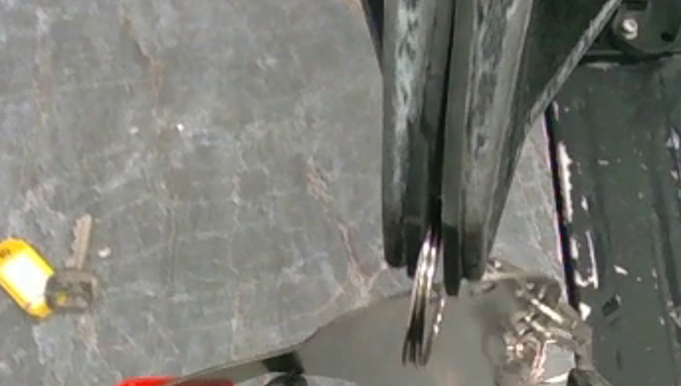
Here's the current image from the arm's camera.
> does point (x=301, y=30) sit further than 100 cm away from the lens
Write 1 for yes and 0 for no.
0
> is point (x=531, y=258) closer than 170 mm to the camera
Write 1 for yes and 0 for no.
0
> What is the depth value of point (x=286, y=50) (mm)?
491 mm.
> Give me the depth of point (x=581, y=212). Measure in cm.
Point (x=581, y=212) sits about 41.9 cm away.
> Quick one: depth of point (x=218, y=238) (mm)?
About 432 mm.
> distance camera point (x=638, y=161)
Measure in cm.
Point (x=638, y=161) sits about 43.0 cm away.
